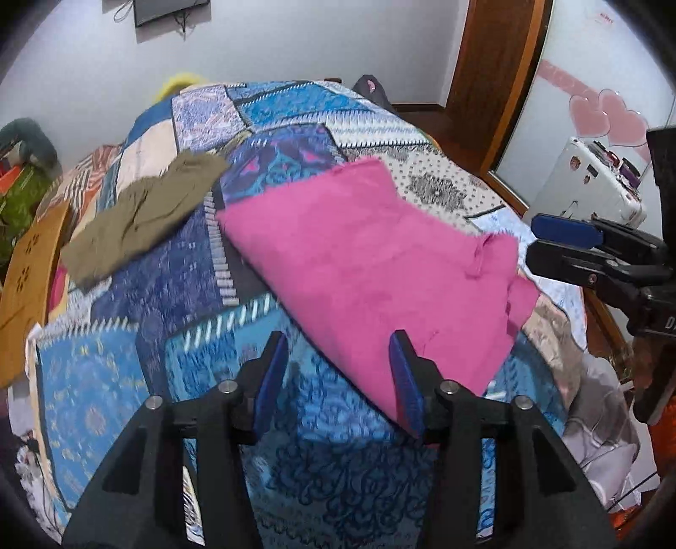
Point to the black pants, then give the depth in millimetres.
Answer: I can't find the black pants in this picture.
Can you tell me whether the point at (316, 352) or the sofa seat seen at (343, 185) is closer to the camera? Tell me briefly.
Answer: This photo doesn't show any sofa seat.
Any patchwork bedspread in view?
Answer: yes
